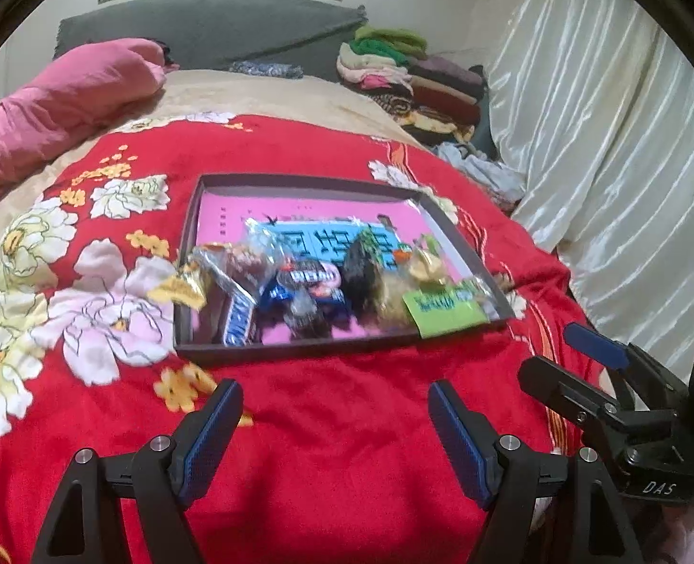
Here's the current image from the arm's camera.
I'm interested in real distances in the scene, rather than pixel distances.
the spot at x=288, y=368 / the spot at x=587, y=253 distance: 65.1 inches
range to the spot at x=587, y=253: 45.9 inches
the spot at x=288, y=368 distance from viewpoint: 7.1 inches
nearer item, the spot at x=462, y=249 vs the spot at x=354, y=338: the spot at x=354, y=338
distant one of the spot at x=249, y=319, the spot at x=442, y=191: the spot at x=442, y=191
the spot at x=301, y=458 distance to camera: 6.1 inches
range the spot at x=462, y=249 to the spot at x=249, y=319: 10.3 inches
